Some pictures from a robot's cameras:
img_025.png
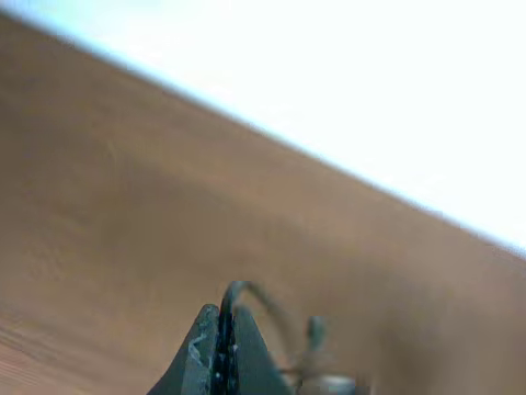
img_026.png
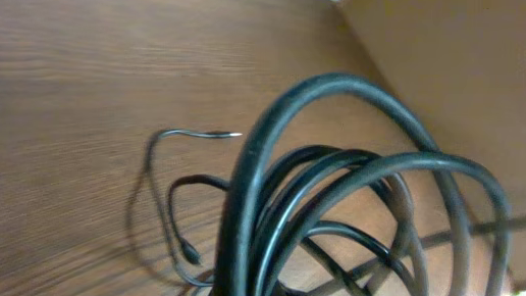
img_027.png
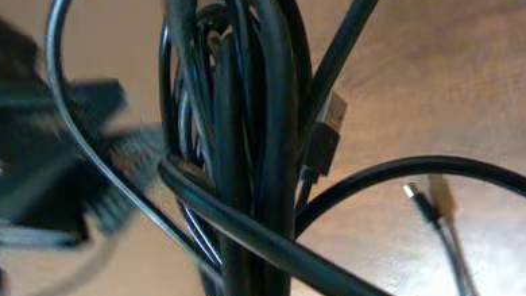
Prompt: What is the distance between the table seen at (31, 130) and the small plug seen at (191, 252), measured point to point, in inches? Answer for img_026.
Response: 5.4

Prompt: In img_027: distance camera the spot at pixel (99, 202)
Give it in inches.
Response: 10.0

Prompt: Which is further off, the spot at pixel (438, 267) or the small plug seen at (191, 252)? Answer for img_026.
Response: spot at pixel (438, 267)

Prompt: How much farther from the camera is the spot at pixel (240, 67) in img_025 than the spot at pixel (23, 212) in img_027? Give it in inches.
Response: 12.0

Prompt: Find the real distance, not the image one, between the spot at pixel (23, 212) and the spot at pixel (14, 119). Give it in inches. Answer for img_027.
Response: 1.7

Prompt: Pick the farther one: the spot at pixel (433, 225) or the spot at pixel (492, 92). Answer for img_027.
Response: spot at pixel (433, 225)

